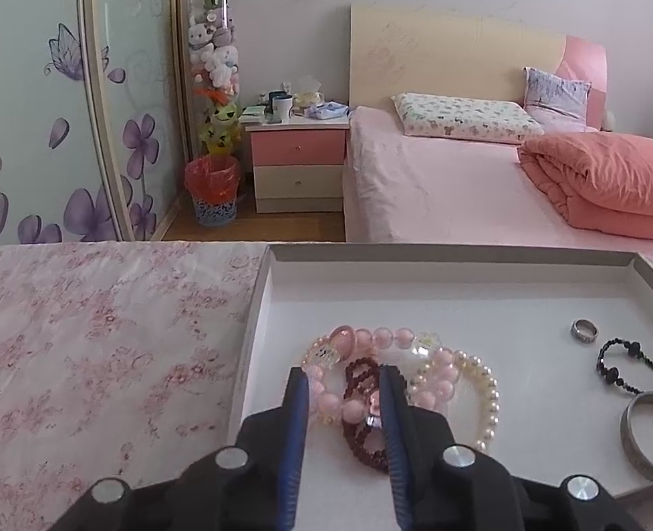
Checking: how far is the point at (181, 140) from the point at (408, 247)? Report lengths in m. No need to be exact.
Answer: 2.10
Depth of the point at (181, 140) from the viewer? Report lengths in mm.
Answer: 2092
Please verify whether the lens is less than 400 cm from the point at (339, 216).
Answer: Yes
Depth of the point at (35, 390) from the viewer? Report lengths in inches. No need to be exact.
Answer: 9
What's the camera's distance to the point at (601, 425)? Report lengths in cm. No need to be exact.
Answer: 19
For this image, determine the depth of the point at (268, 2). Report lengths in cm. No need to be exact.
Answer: 177
